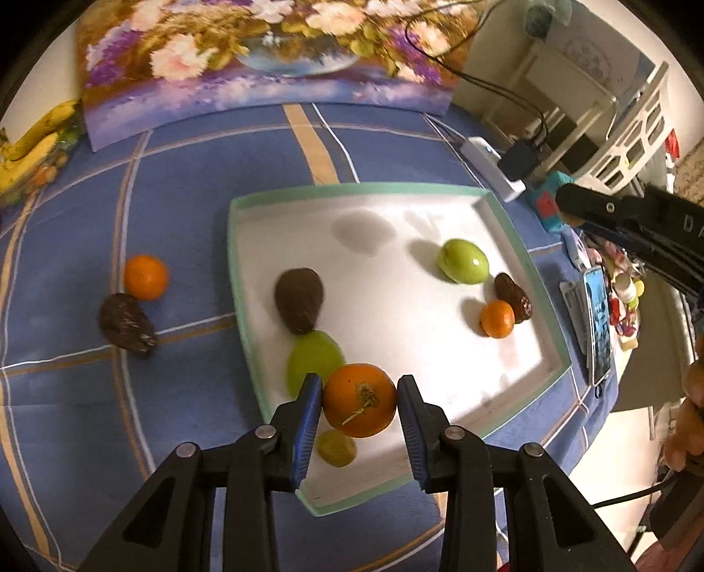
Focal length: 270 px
### If the dark wrinkled fruit at (299, 292) tows the green fruit at (463, 261) behind it, which way is the pair heading in the image, right or left?
left

### If a hook dragged the green fruit at (463, 261) horizontally until it lined up with the picture's centre, would it move left or right?
left

